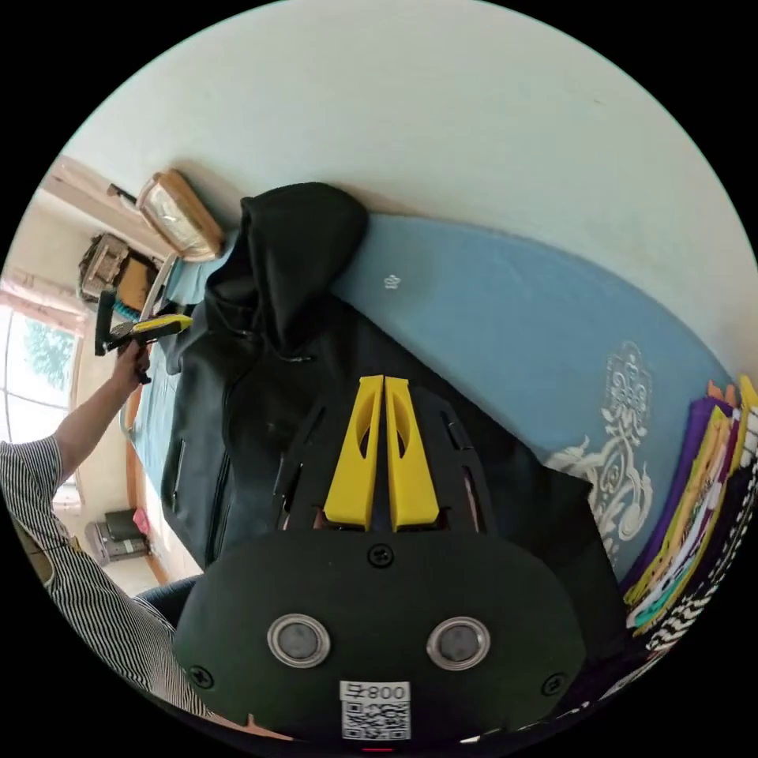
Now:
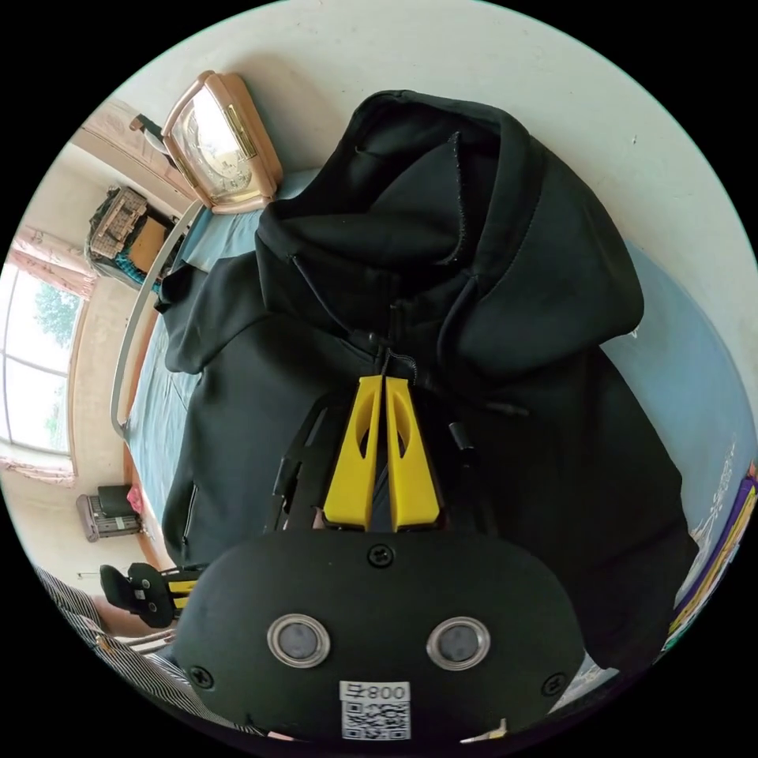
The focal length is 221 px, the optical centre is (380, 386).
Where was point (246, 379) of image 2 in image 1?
[208, 365]
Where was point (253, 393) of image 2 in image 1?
[211, 372]
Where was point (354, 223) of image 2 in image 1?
[235, 285]
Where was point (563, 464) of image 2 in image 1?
[335, 376]
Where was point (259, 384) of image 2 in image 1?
[213, 367]
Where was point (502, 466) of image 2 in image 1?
[304, 381]
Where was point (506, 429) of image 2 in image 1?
[304, 362]
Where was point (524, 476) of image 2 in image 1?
[315, 385]
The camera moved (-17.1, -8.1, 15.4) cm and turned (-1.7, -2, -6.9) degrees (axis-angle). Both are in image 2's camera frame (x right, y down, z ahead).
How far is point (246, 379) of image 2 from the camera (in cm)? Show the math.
Same point in image 1: (208, 365)
Lens distortion: too large to triangulate
Estimated depth ≈ 20.2 cm
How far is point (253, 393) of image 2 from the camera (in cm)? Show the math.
Same point in image 1: (211, 372)
Lens distortion: too large to triangulate
Estimated depth ≈ 19.9 cm
